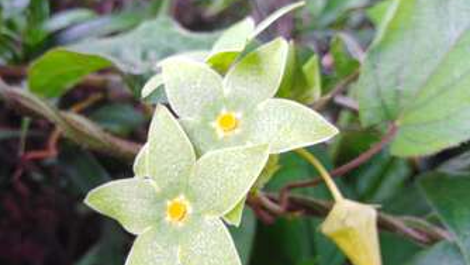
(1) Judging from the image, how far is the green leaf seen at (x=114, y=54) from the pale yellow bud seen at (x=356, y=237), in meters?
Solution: about 0.097 m
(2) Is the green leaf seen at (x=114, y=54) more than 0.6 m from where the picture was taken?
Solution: no
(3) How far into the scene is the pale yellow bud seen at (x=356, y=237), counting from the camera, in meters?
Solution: about 0.242 m
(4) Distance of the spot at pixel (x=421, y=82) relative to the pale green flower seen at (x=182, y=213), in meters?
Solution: about 0.074 m
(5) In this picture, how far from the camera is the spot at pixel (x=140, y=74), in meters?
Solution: about 0.284 m
